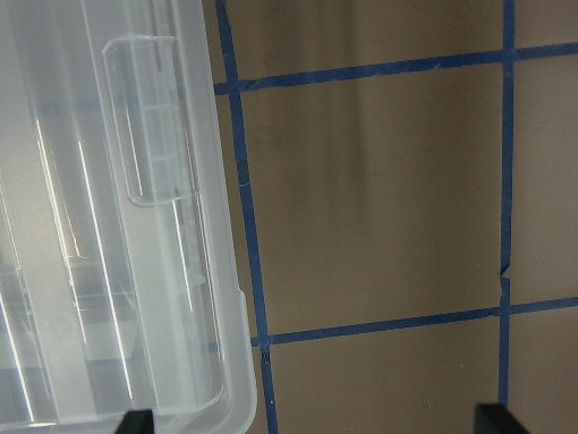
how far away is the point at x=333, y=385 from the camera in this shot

Approx. 52.6 cm

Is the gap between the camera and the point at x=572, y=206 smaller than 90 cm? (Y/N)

Y

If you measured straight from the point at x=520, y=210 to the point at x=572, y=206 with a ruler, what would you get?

Approx. 5.0 cm

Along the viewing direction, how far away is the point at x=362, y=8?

Approx. 44.1 cm

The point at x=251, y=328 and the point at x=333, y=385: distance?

Approx. 10.5 cm

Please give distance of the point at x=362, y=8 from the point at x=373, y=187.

Approx. 15.1 cm

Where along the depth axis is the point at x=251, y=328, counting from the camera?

Approx. 50.3 cm

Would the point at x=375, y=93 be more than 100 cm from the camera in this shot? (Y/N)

N

